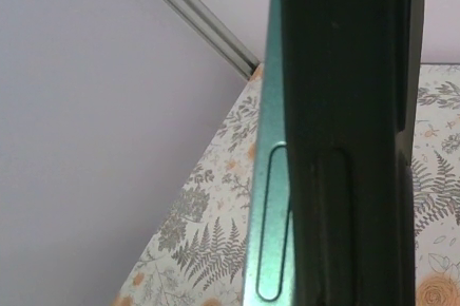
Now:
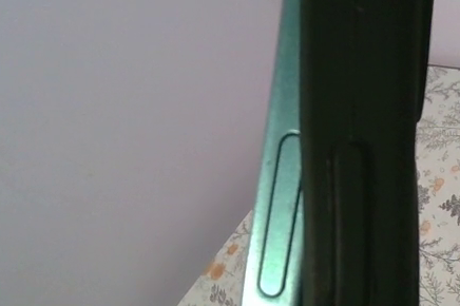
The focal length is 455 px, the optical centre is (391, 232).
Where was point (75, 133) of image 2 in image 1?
out of view
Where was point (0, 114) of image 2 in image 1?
out of view
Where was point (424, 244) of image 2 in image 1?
hidden
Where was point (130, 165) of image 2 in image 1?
[0, 203]
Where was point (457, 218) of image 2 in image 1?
hidden
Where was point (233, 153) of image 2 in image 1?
[125, 176]
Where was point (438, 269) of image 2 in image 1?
hidden
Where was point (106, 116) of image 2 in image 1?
out of view
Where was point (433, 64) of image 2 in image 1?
hidden
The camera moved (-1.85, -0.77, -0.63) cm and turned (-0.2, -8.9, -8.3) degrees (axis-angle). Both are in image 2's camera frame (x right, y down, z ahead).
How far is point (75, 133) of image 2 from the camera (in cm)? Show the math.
In image 1: out of view, so can't triangulate
Depth ≈ 58.7 cm
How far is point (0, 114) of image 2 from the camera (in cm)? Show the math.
In image 1: out of view, so can't triangulate
Depth ≈ 53.4 cm
